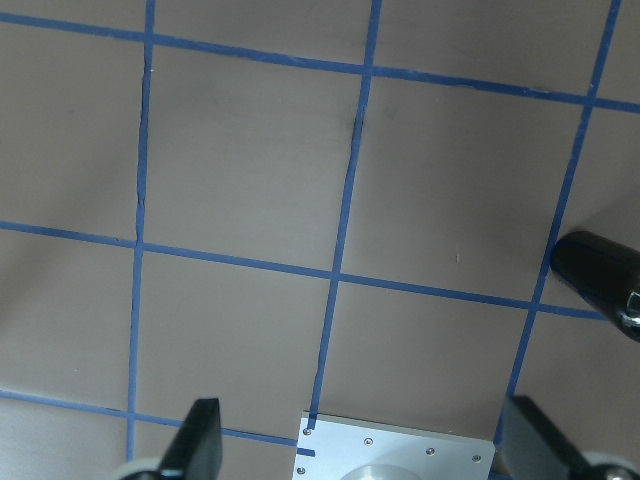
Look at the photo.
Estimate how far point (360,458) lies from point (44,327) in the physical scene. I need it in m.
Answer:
approx. 0.444 m
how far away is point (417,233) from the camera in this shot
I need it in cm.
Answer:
approx. 54.0 cm
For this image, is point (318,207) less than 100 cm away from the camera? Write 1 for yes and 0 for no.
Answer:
1
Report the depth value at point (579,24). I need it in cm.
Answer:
approx. 47.7 cm
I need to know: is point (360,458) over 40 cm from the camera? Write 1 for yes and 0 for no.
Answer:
1
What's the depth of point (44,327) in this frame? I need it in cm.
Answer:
approx. 59.6 cm
